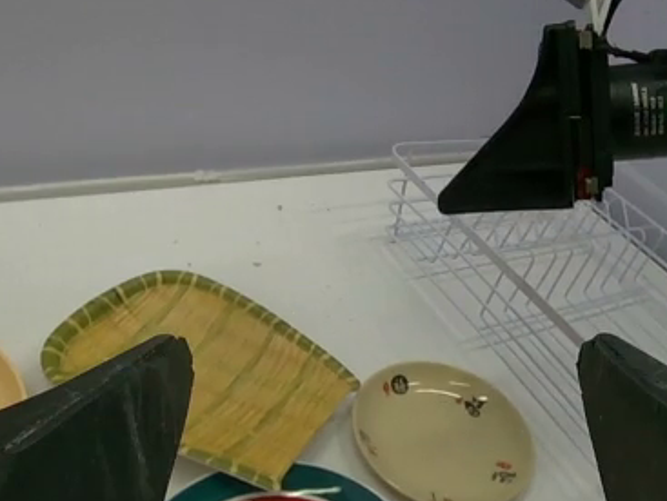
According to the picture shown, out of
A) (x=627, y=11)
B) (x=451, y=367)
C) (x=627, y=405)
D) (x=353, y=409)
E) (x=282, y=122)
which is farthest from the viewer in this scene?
(x=627, y=11)

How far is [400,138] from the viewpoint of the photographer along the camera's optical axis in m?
0.95

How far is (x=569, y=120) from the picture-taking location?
1.221 feet

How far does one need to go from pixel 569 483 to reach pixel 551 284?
281 mm

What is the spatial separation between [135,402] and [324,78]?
29.38 inches

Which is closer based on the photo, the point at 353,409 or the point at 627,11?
the point at 353,409

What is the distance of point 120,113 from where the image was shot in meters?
0.74

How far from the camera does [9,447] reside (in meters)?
0.09

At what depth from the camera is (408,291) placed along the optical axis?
0.72 meters

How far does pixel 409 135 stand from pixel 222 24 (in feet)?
1.03

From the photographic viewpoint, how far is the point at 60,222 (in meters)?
0.70

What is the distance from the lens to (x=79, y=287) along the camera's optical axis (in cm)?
63.0

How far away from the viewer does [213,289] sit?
613 millimetres

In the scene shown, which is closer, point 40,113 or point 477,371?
point 477,371

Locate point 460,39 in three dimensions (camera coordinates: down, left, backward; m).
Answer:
(-0.267, -0.161, -0.890)

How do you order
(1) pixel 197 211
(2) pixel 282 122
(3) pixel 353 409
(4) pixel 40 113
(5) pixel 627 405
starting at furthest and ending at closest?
(2) pixel 282 122, (1) pixel 197 211, (4) pixel 40 113, (3) pixel 353 409, (5) pixel 627 405

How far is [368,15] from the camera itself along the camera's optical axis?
807 mm

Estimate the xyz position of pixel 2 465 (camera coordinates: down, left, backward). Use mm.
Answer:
(25, 38, -85)

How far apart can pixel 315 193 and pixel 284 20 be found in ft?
0.63

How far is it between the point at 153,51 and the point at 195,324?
0.29 m

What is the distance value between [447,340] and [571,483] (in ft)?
0.58

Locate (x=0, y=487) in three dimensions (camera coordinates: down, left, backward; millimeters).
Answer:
(27, 37, -84)

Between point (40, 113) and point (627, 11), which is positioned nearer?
point (40, 113)
